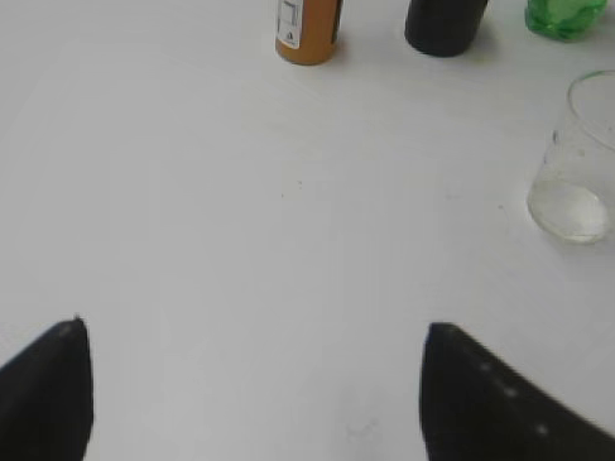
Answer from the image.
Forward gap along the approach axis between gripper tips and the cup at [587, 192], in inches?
9.2 inches

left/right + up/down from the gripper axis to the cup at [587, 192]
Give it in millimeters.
190 millimeters to the right and 45 millimeters down

